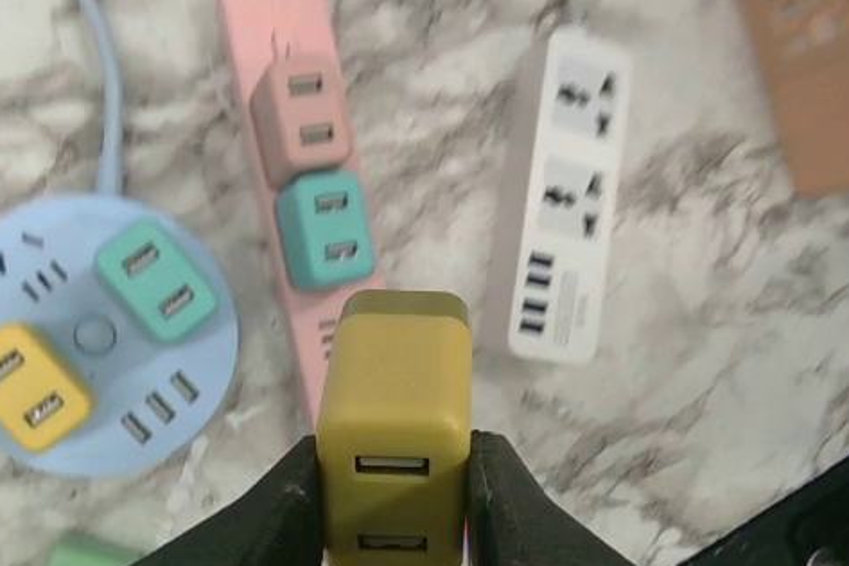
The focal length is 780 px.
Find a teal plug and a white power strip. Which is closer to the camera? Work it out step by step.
Teal plug: at (320, 203), depth ≈ 28.5 cm
White power strip: at (548, 270), depth ≈ 36.7 cm
Compare the depths: 28.5 < 36.7
Closer to the camera: teal plug
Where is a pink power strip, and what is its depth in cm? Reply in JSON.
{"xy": [273, 2], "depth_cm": 32.1}
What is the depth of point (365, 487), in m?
0.130
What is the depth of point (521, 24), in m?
0.393
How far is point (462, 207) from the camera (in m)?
0.383
